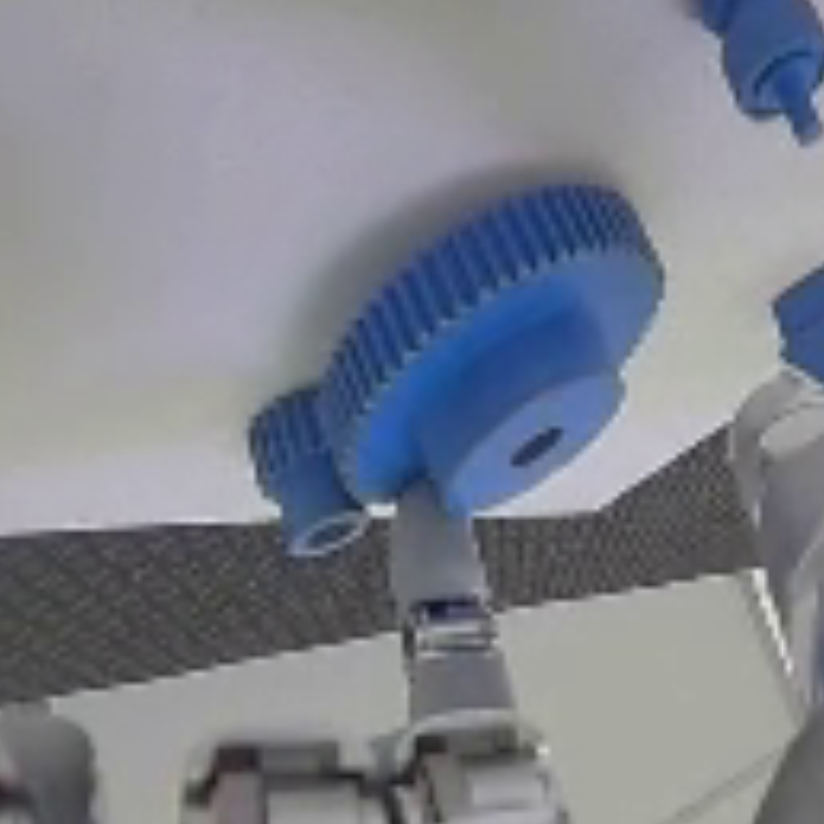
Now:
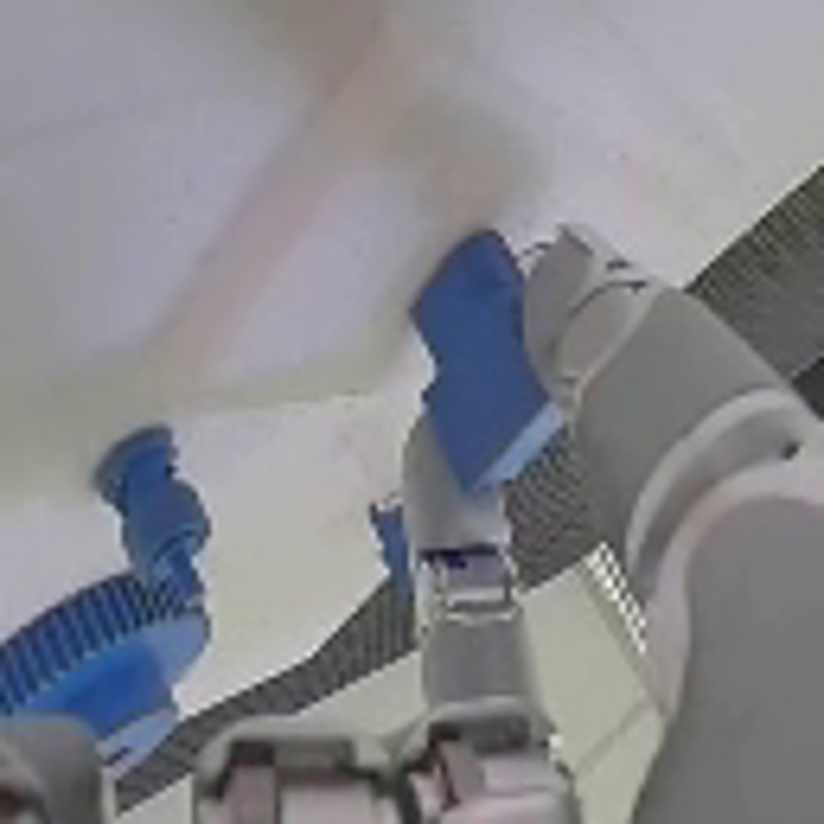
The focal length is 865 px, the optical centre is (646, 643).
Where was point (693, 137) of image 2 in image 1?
out of view
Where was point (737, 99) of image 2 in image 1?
out of view
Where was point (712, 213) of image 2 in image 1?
out of view
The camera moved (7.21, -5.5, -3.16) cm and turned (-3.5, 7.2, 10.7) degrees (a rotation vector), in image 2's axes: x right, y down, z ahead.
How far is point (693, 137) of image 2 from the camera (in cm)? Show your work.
Match in image 1: out of view, so can't triangulate
Depth: about 15.4 cm
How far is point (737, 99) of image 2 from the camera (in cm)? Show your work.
Match in image 1: out of view, so can't triangulate
Depth: about 15.0 cm
